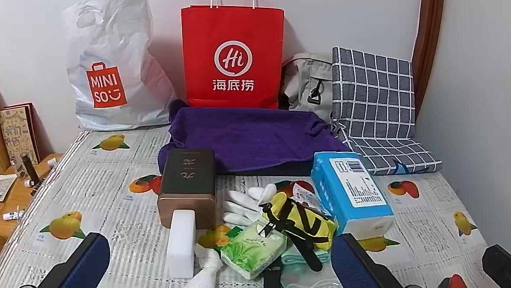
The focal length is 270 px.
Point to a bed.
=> Not in the image.
Locate a brown box with one point.
=> <187, 186>
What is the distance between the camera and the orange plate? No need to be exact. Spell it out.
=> Orange plate not visible.
Where in the image can you see the red paper bag?
=> <232, 58>
